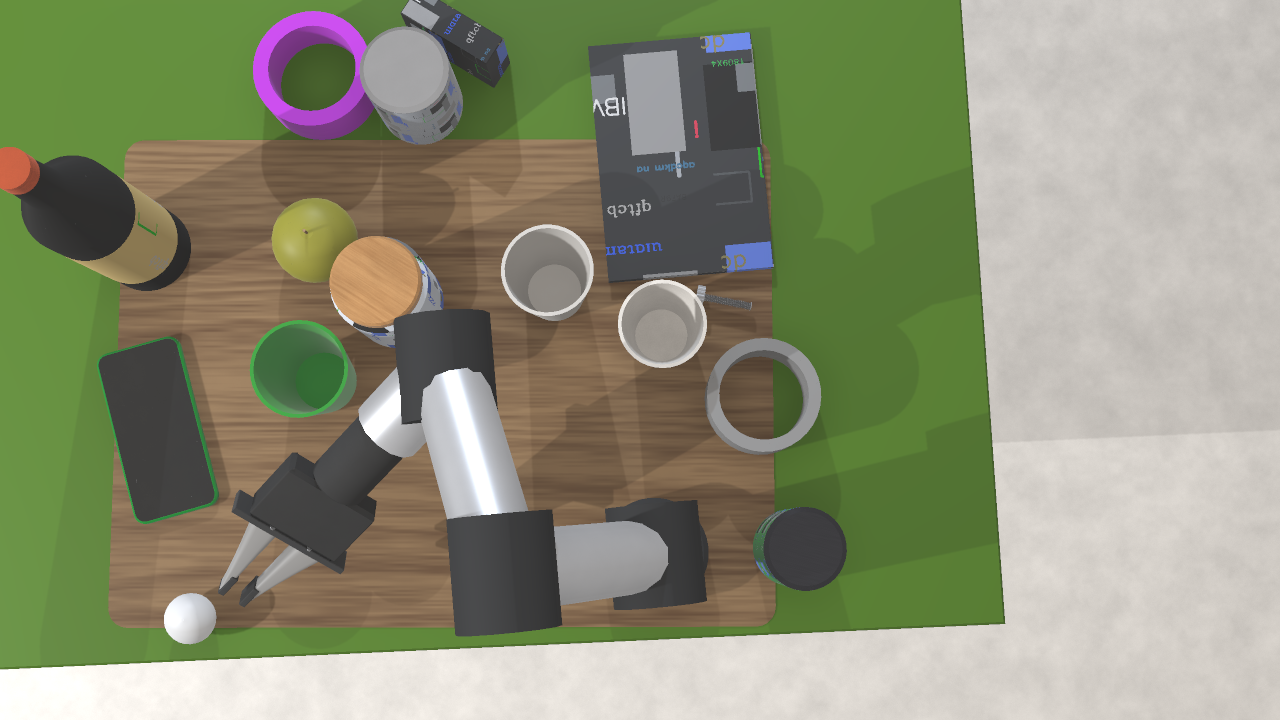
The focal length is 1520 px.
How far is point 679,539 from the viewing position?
1129 millimetres

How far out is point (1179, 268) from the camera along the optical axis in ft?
7.101

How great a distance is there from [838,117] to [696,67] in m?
0.135

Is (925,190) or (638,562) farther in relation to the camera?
(925,190)

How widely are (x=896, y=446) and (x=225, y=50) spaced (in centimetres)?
69.6

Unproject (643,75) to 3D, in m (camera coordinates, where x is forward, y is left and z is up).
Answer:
(1.360, -0.003, 0.254)

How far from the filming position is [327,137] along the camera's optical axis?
135.7cm

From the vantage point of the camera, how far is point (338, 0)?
4.524 feet

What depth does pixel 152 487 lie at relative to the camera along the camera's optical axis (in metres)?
1.320

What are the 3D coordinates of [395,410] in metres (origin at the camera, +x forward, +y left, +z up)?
(1.101, 0.177, -0.036)

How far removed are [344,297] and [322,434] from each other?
6.58 inches

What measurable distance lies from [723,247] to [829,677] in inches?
37.29

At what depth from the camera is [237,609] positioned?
4.319 feet

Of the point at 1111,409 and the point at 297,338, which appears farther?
the point at 1111,409

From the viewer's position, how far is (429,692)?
2.098 m

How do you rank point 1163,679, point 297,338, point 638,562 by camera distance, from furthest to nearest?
point 1163,679 → point 297,338 → point 638,562

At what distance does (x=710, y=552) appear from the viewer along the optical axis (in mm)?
1322
